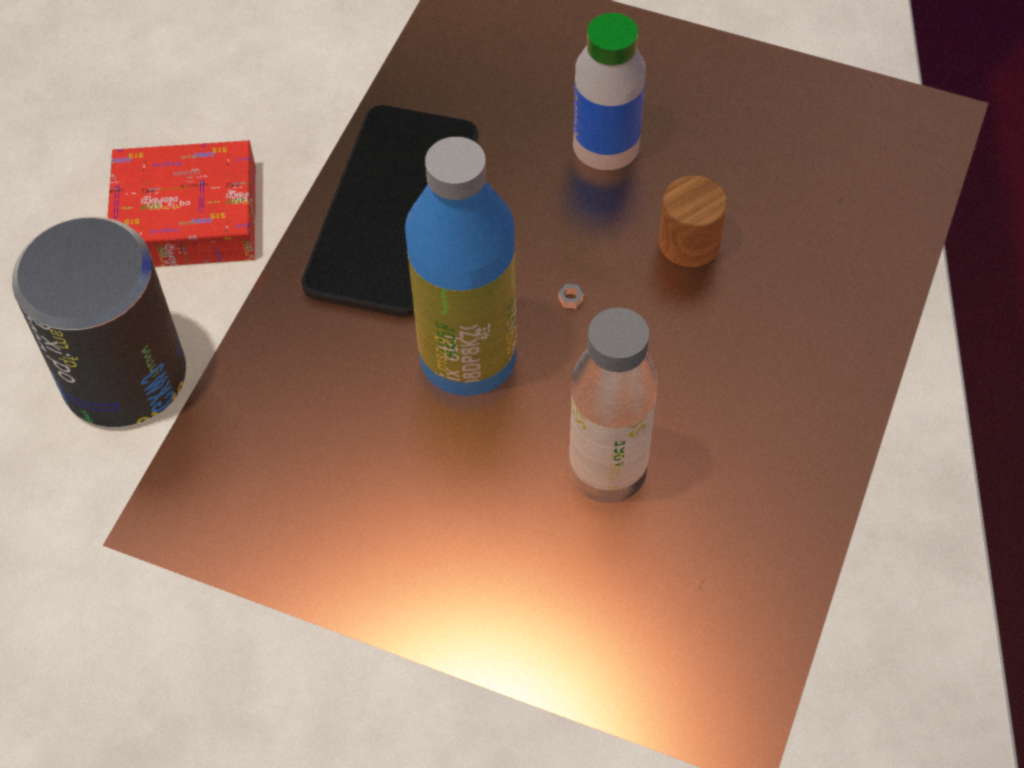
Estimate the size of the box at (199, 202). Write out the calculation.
True size ~ 8.9 cm
Edges: (108, 209), (255, 199)
Size in pixels = sqrt((255 - 108)**2 + (209 - 199)**2) = 147 px
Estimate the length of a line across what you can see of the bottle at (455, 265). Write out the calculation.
True size ~ 5.6 cm
Edges: (409, 268), (514, 263)
Size in pixels = sqrt((514 - 409)**2 + (268 - 263)**2) = 105 px
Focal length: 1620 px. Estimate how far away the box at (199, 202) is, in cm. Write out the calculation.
Depth = focal length * true size / size in pixels = 1620 * 8.9 / 147 = 98.1 cm
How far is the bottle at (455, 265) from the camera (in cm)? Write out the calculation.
Depth = focal length * true size / size in pixels = 1620 * 5.6 / 105 = 86.4 cm
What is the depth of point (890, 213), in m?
1.009
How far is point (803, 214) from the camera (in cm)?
100.9
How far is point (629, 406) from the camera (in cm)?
82.0
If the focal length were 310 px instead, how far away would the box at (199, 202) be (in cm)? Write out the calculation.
Depth = focal length * true size / size in pixels = 310 * 8.9 / 147 = 18.8 cm
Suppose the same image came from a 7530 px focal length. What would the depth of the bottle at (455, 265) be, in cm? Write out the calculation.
Depth = focal length * true size / size in pixels = 7530 * 5.6 / 105 = 401.6 cm
